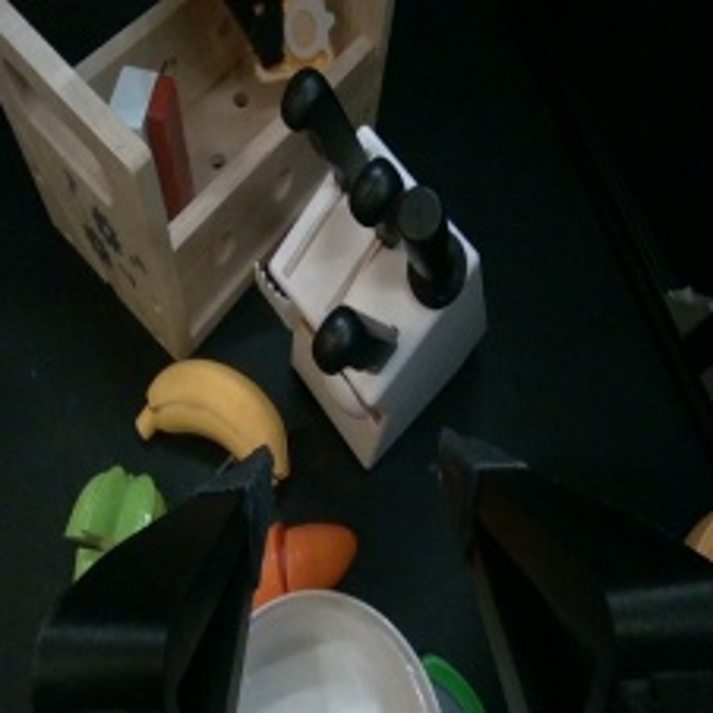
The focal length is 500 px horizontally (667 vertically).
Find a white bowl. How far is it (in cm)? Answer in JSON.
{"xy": [323, 711], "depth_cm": 24.4}
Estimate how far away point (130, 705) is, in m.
0.070
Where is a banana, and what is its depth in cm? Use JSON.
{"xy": [212, 408], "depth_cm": 27.5}
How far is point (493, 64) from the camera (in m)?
0.457
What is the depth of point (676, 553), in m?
0.080
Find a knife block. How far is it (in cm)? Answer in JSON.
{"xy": [386, 301], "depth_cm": 20.9}
